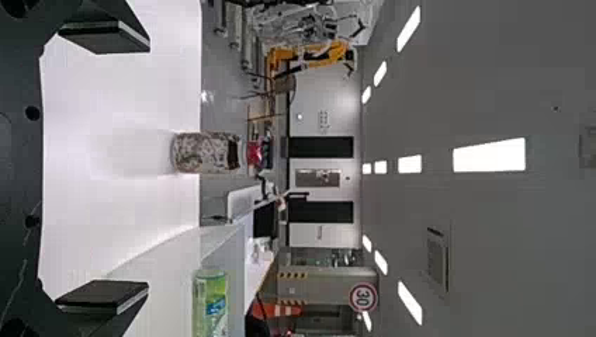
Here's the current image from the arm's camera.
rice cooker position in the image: Not in the image.
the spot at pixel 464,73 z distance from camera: 3.46 m.
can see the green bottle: Yes.
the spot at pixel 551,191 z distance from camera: 2.18 m.
